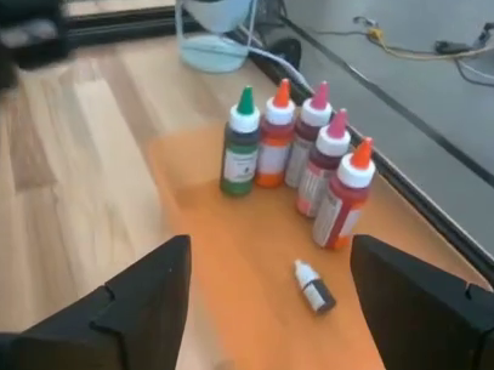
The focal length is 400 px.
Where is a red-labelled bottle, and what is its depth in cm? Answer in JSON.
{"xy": [345, 198], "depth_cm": 32.3}
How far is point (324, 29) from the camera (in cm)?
278.4
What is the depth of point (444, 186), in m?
1.712
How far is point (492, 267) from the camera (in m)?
0.353
